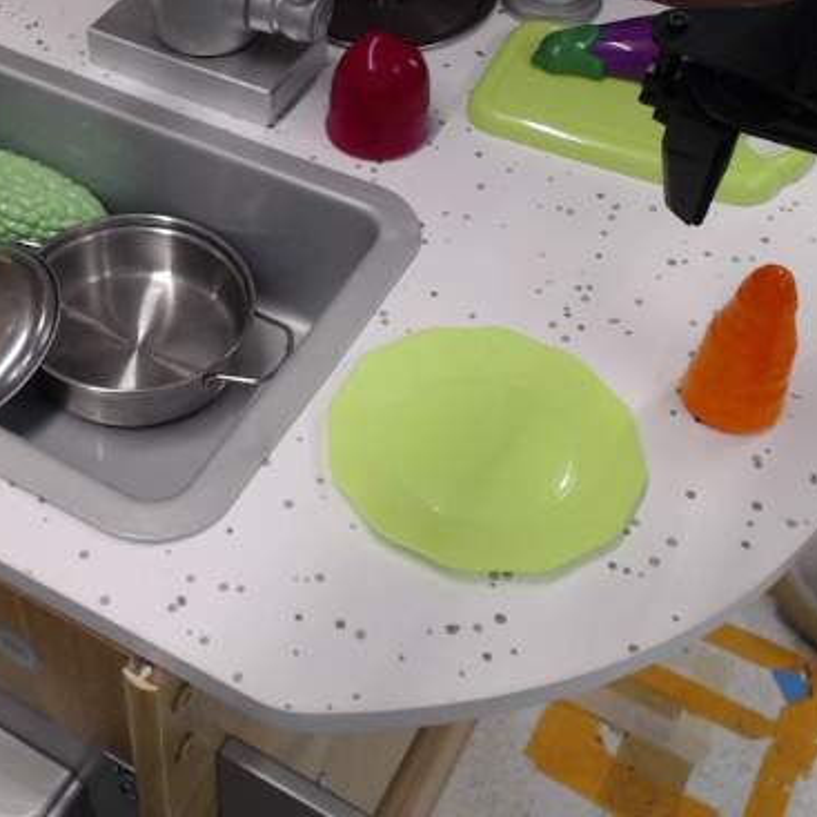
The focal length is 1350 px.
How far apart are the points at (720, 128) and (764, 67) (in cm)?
2.0
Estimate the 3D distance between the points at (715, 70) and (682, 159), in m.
0.027
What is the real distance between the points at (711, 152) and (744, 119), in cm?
1.2
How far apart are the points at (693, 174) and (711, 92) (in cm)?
2.7
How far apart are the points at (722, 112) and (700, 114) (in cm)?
0.7
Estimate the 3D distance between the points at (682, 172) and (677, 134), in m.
0.016
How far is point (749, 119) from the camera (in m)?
0.367
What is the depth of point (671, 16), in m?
0.361
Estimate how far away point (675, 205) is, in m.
0.397
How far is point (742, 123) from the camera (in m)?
0.369
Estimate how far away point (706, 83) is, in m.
0.363
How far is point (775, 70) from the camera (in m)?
0.348
